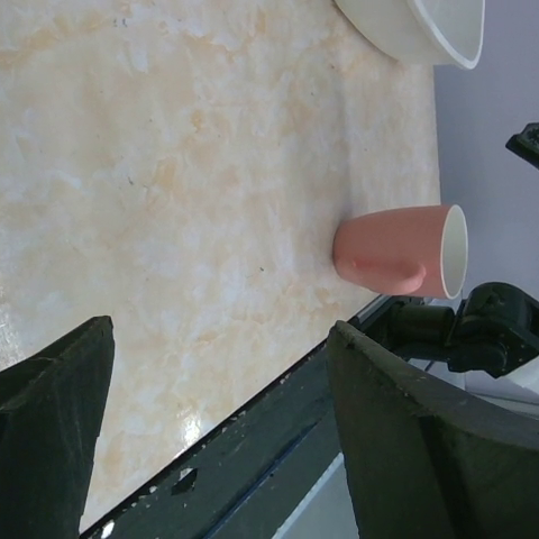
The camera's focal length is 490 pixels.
How far away along the pointing direction is the pink mug from the gripper fingertips?
A. 12.6 cm
B. 5.3 cm
C. 8.1 cm
D. 19.5 cm
D.
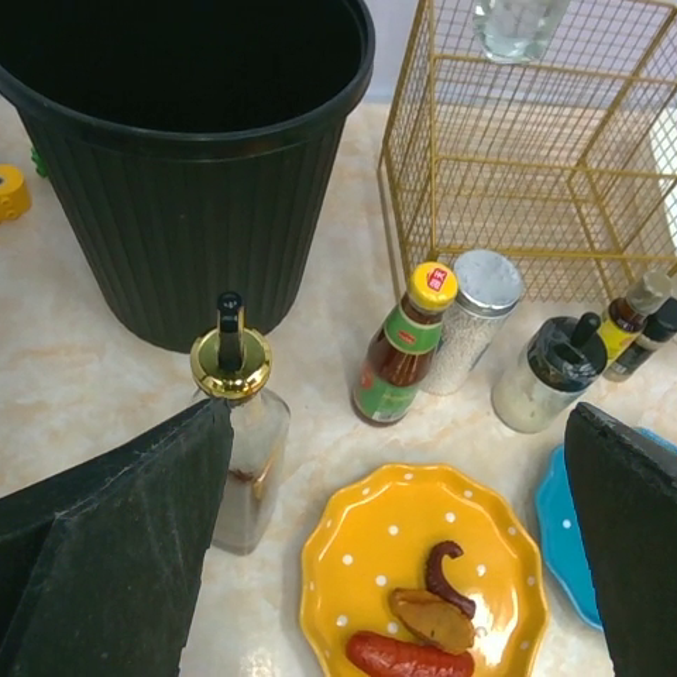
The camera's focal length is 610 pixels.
How far away along the pointing direction is the silver-lidded jar @ 488,275 from the gripper fingertips?
A. 13.2 cm
B. 51.0 cm
C. 6.7 cm
D. 25.9 cm
D.
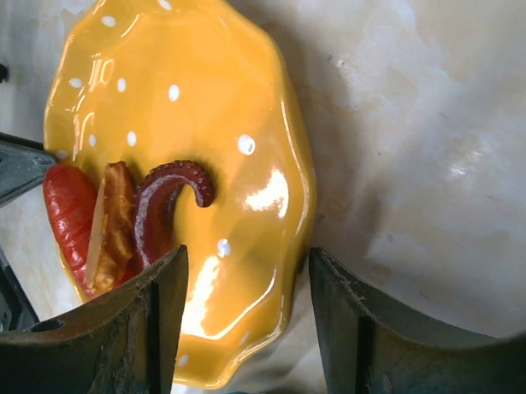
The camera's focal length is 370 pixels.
How far away along the pointing direction is the yellow plate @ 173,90 from the gripper fingertips?
A. 5.3 cm
B. 7.9 cm
B.
